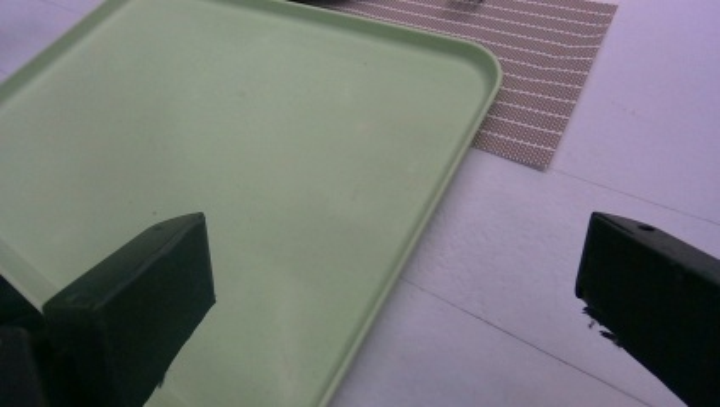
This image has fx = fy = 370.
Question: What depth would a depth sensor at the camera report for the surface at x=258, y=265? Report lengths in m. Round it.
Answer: 0.20 m

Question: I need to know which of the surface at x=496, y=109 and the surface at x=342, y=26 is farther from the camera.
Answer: the surface at x=342, y=26

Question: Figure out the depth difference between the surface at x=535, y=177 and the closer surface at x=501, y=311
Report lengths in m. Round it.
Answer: 0.03 m

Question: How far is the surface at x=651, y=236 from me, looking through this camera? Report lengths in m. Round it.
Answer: 0.08 m

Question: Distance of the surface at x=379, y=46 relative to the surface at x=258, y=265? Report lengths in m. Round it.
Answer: 0.18 m

